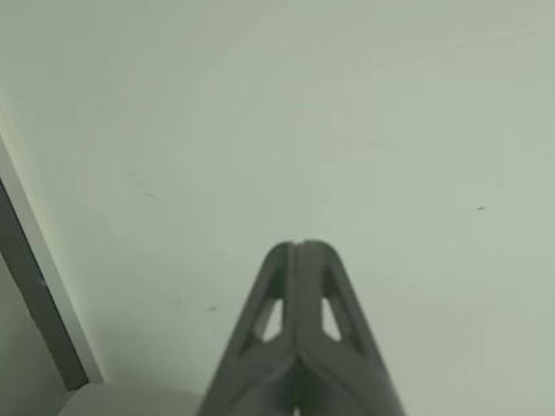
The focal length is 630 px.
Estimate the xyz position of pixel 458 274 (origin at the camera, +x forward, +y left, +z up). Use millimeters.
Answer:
(725, -218, -80)

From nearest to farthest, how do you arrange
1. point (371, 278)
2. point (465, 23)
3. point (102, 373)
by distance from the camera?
point (465, 23) → point (371, 278) → point (102, 373)

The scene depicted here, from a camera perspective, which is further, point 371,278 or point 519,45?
point 371,278

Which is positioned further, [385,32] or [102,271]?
[102,271]

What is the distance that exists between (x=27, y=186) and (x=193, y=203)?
0.205 meters

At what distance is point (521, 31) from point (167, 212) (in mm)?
430

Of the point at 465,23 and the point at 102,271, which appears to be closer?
the point at 465,23

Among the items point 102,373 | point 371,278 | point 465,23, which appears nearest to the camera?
point 465,23

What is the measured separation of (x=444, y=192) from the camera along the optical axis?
681 mm

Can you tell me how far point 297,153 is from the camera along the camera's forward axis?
68.6cm

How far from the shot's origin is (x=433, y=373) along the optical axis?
800mm

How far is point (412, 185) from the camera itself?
0.684 meters

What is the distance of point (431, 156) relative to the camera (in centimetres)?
66.4

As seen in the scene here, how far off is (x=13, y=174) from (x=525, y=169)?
0.585 meters

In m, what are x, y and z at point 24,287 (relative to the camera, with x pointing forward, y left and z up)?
(0.829, 0.333, -0.107)

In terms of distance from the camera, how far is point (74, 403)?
0.873 m

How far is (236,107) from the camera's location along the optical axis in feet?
2.201

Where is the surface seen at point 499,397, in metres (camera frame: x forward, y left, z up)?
(0.801, -0.298, -0.252)

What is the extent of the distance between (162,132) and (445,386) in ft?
1.603

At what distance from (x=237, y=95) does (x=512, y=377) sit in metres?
0.498

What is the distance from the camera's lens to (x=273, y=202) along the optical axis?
2.355ft

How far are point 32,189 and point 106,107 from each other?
6.01 inches

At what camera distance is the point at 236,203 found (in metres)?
0.725
